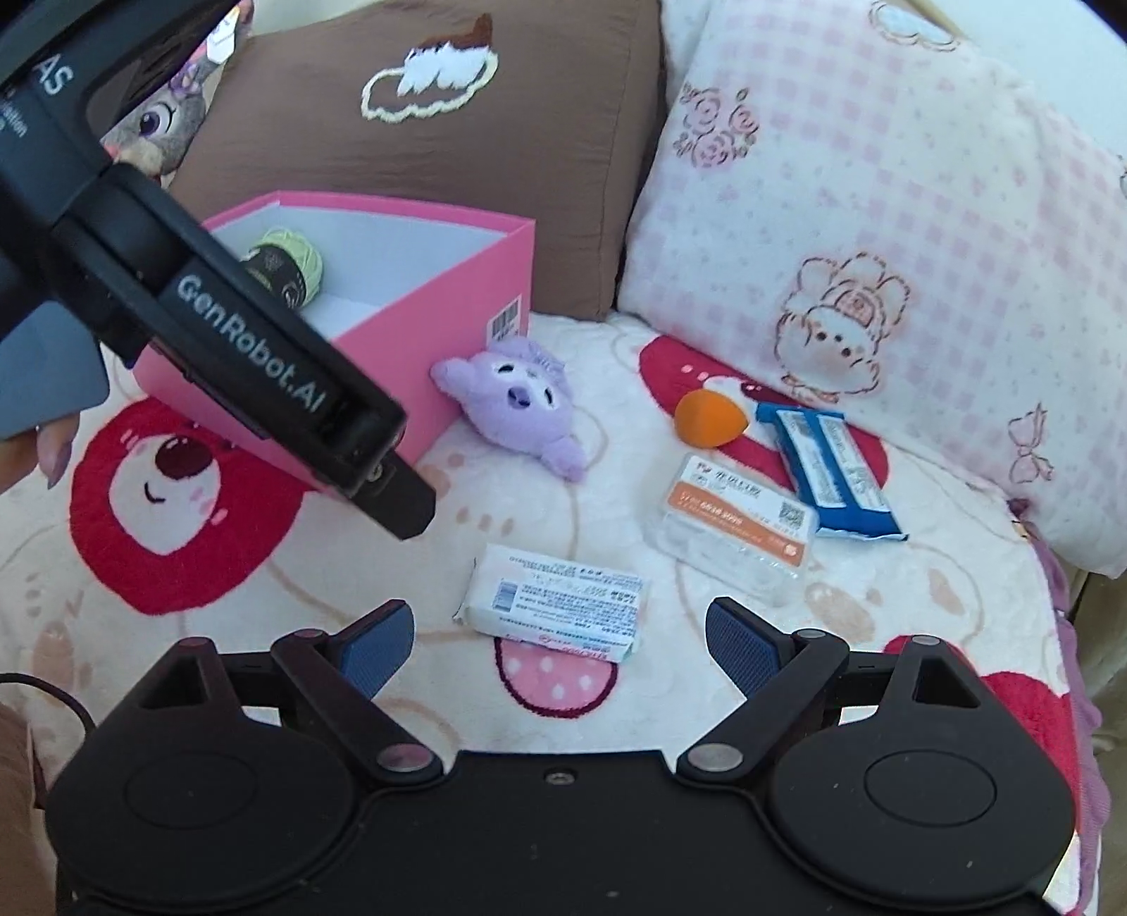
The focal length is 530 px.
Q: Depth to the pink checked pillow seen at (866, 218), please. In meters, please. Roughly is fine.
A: 0.31
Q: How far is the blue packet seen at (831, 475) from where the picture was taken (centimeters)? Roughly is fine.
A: 32
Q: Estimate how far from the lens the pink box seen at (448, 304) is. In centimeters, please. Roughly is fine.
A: 27
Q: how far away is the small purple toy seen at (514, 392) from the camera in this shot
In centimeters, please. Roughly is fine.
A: 31
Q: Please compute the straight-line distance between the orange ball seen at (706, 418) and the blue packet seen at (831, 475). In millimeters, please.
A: 96
